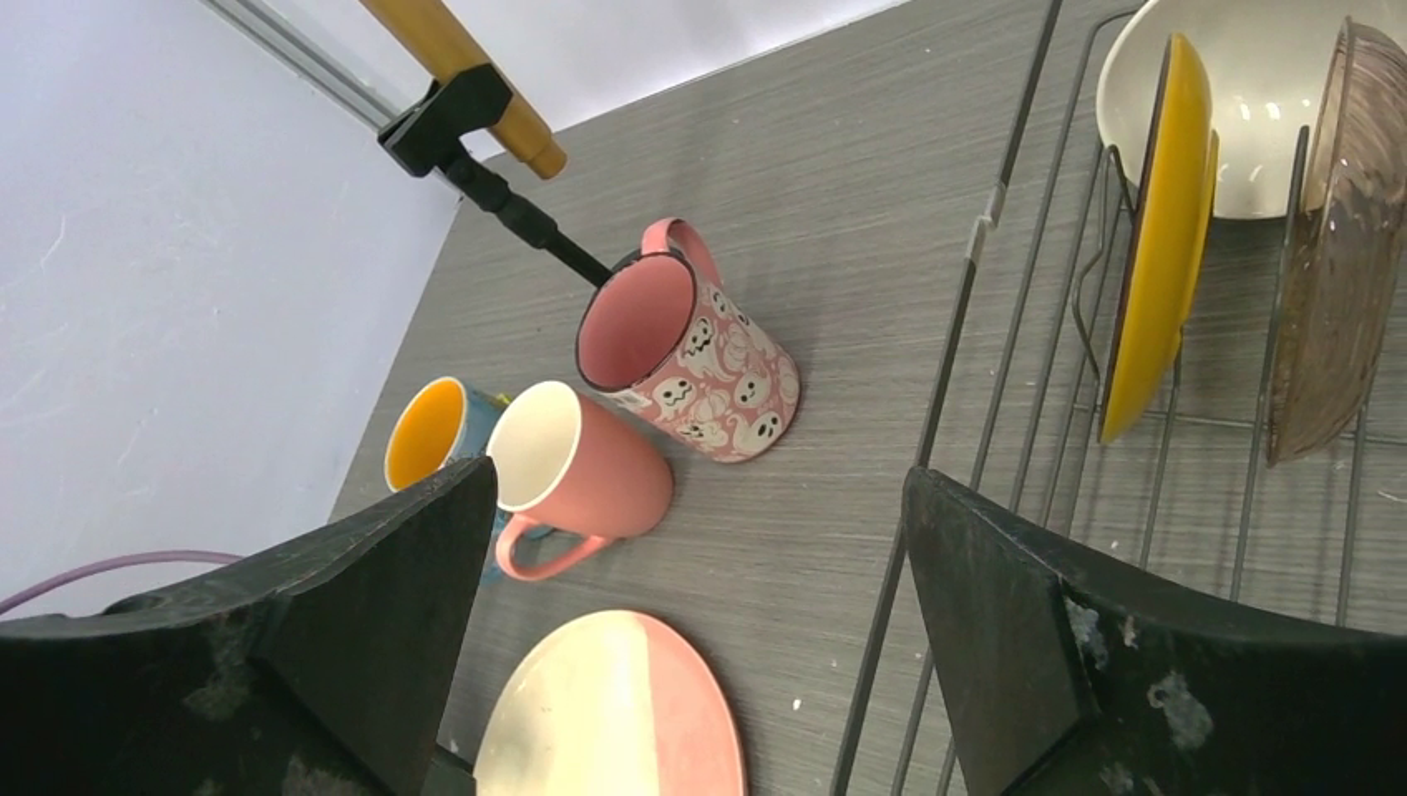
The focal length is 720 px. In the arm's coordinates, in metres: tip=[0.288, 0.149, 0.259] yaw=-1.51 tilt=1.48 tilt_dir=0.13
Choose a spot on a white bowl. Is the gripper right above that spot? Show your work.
White bowl: pixel (1263, 40)
Going straight down, the gripper lands at: (1022, 681)
Error right in the image: about 0.172 m
Error up in the image: about 0.226 m
Image right, in the arm's axes = (cos(yaw), sin(yaw)) = (cos(-1.51), sin(-1.51)) = (0.061, -0.998)
Image up, in the arm's axes = (-sin(yaw), cos(yaw)) = (0.998, 0.061)
Move = error right * image right + error up * image up = 0.172 * (0.061, -0.998) + 0.226 * (0.998, 0.061) = (0.236, -0.158) m
New position = tip + move = (0.288, 0.149) + (0.236, -0.158) = (0.524, -0.009) m
Length of the move = sqrt(0.236^2 + (-0.158)^2) = 0.284 m
Lined up (within 0.02 m)? 0.284 >= 0.02, so no
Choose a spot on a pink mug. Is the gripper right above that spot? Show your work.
Pink mug: pixel (681, 360)
Going straight down, the gripper lands at: (1022, 681)
Error right in the image: about -0.105 m
Error up in the image: about 0.149 m
Image right, in the arm's axes = (cos(yaw), sin(yaw)) = (cos(-1.51), sin(-1.51)) = (0.061, -0.998)
Image up, in the arm's axes = (-sin(yaw), cos(yaw)) = (0.998, 0.061)
Move = error right * image right + error up * image up = -0.105 * (0.061, -0.998) + 0.149 * (0.998, 0.061) = (0.142, 0.114) m
New position = tip + move = (0.288, 0.149) + (0.142, 0.114) = (0.430, 0.263) m
Length of the move = sqrt(0.142^2 + 0.114^2) = 0.182 m
Lined up (within 0.02 m)? 0.182 >= 0.02, so no
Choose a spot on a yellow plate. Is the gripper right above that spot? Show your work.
Yellow plate: pixel (1180, 165)
Going straight down, the gripper lands at: (1022, 681)
Error right in the image: about 0.113 m
Error up in the image: about 0.109 m
Image right, in the arm's axes = (cos(yaw), sin(yaw)) = (cos(-1.51), sin(-1.51)) = (0.061, -0.998)
Image up, in the arm's axes = (-sin(yaw), cos(yaw)) = (0.998, 0.061)
Move = error right * image right + error up * image up = 0.113 * (0.061, -0.998) + 0.109 * (0.998, 0.061) = (0.116, -0.106) m
New position = tip + move = (0.288, 0.149) + (0.116, -0.106) = (0.404, 0.043) m
Length of the move = sqrt(0.116^2 + (-0.106)^2) = 0.157 m
Lined up (within 0.02 m)? 0.157 >= 0.02, so no
